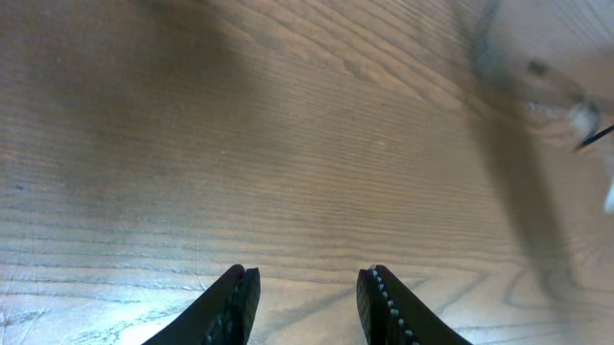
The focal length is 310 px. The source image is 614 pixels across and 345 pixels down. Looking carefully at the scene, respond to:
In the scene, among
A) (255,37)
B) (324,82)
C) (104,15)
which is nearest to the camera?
(104,15)

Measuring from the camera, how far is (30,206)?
16.4cm

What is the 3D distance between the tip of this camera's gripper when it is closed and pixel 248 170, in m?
0.141

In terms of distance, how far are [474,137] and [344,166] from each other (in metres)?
0.191

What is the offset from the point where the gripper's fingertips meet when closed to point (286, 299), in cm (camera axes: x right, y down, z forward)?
(-1.7, 6.3, 14.3)

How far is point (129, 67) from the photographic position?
0.615 feet

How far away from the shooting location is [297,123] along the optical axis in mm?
245

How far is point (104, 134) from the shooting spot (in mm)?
181

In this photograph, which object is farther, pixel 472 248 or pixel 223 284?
pixel 472 248

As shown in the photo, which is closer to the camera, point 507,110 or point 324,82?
point 324,82

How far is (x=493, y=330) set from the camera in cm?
37.7

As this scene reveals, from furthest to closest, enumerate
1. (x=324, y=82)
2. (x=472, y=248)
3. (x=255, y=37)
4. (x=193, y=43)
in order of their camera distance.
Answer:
1. (x=472, y=248)
2. (x=324, y=82)
3. (x=255, y=37)
4. (x=193, y=43)

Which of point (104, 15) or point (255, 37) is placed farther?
point (255, 37)

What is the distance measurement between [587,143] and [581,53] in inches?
5.94

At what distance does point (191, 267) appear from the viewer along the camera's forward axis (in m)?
0.204

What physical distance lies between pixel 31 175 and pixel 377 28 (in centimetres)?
28.0

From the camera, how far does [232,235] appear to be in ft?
0.716

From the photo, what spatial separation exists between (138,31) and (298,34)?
0.374 ft

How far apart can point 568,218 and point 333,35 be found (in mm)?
481

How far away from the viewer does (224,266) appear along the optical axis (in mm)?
215

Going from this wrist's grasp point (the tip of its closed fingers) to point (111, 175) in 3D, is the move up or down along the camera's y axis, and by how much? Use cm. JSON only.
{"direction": "up", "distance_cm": 3.2}

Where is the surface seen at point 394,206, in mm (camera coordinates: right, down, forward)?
(81, 32, 296)

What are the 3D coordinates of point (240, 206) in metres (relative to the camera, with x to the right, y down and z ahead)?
(-0.049, 0.024, 0.221)

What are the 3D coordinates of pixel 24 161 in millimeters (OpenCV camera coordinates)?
(-151, -6, 163)

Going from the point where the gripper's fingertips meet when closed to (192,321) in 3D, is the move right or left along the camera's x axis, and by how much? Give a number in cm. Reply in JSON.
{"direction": "left", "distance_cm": 2.2}

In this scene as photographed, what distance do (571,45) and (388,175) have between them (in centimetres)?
45.4

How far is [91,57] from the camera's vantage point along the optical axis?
17.8 centimetres
